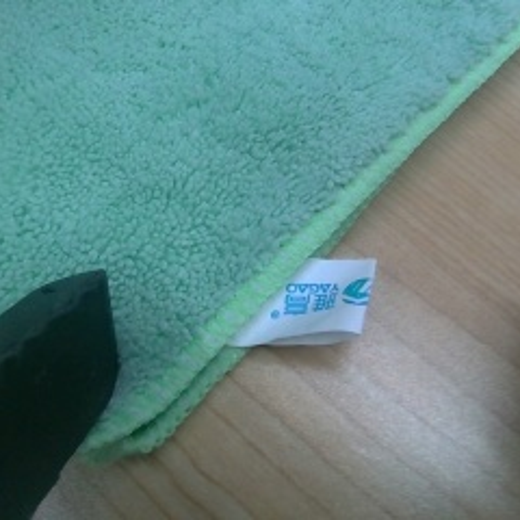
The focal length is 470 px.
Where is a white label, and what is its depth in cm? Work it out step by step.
Pixel: (313, 304)
Opposite edges: (302, 267), (304, 343)
Size in the image = √((304 - 302)² + (343 - 267)²) = 76 px
Actual size ≈ 1.6 cm
Distance from the camera = focal length · actual size / size in the image = 470 · 1.6 / 76 = 9.9 cm
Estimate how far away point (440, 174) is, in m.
0.120
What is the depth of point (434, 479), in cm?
9.2
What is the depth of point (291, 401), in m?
0.097
